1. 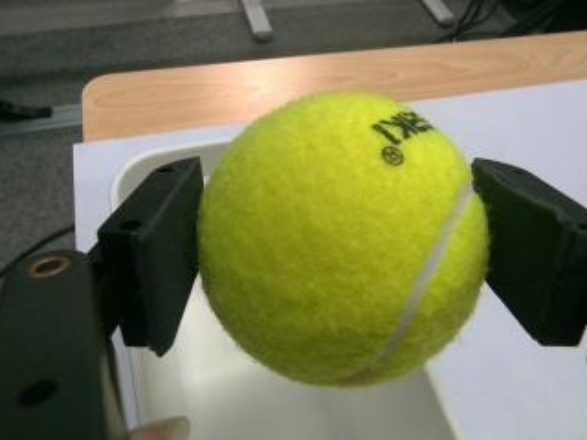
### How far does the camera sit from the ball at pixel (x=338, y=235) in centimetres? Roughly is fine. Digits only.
8

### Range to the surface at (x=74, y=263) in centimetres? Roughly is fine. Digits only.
7

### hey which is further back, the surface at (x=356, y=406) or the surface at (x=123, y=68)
surface at (x=123, y=68)

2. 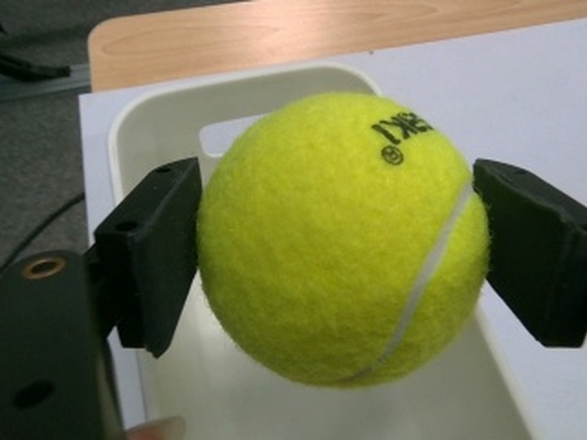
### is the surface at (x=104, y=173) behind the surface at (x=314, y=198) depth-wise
Yep

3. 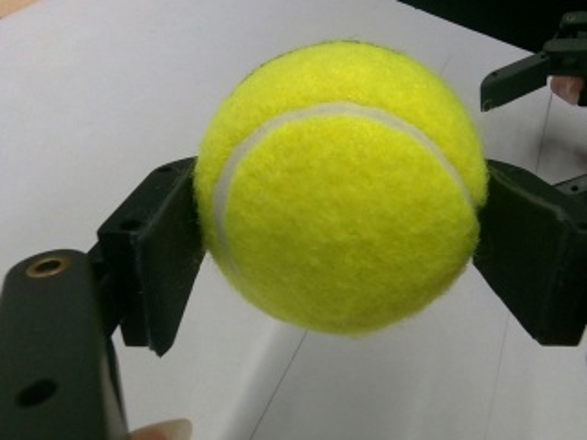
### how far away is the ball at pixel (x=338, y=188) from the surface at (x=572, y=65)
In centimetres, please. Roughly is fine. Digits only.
23

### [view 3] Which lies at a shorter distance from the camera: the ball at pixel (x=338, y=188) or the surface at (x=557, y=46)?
ball at pixel (x=338, y=188)

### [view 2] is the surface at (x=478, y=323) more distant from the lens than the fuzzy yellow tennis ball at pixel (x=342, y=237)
Yep

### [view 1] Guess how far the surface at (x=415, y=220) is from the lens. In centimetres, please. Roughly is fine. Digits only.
8

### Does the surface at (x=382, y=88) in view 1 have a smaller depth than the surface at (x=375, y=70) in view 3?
Nope

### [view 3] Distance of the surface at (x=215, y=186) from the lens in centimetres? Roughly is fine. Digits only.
8

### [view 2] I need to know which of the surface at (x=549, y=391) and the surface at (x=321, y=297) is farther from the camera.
surface at (x=549, y=391)

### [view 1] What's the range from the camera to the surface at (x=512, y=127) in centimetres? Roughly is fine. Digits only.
35

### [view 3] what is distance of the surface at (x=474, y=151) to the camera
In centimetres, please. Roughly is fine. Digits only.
8

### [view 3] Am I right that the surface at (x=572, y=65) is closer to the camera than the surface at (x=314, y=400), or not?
Nope

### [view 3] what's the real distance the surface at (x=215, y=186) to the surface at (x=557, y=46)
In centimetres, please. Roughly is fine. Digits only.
24

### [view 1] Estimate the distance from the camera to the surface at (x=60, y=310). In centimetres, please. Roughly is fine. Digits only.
6

